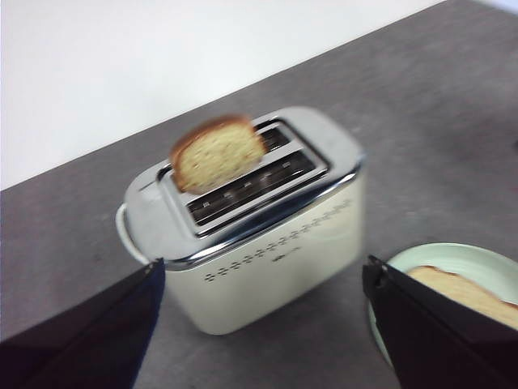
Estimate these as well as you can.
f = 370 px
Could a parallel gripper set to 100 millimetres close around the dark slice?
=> yes
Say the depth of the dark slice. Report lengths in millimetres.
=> Looks like 392 millimetres.
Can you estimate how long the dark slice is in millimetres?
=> 98 millimetres or so.
